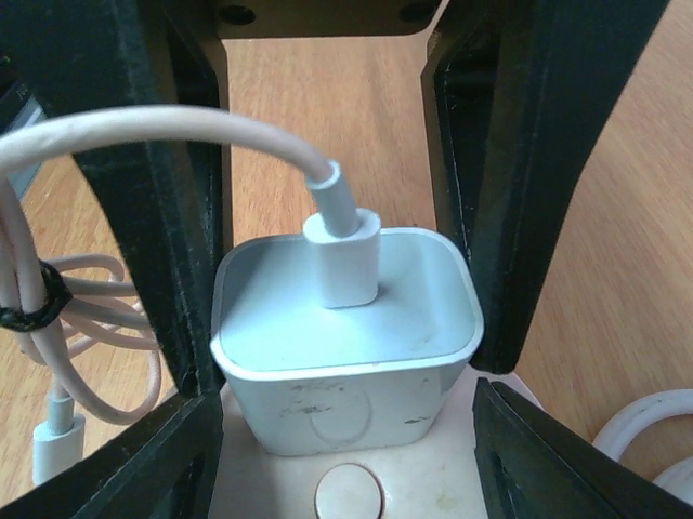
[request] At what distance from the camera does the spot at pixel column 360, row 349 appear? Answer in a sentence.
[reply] Seen from the camera, the spot at pixel column 360, row 349 lies at a depth of 6.3 centimetres.
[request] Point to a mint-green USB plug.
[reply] I can't find the mint-green USB plug in this picture.
